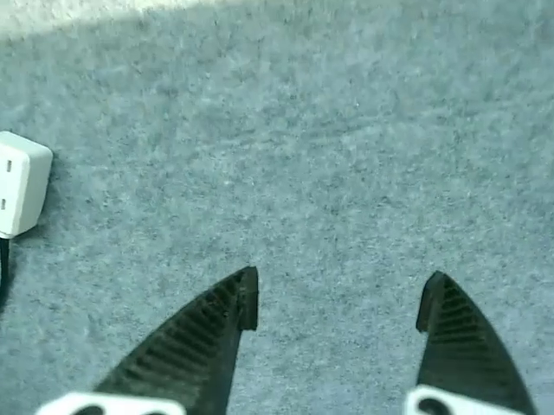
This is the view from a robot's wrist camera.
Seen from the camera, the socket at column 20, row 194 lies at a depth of 20 centimeters.
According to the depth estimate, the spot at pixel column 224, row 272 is 23 centimeters from the camera.
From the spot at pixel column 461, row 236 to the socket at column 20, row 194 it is 24 centimeters.
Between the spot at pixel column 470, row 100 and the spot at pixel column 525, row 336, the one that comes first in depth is the spot at pixel column 470, row 100.
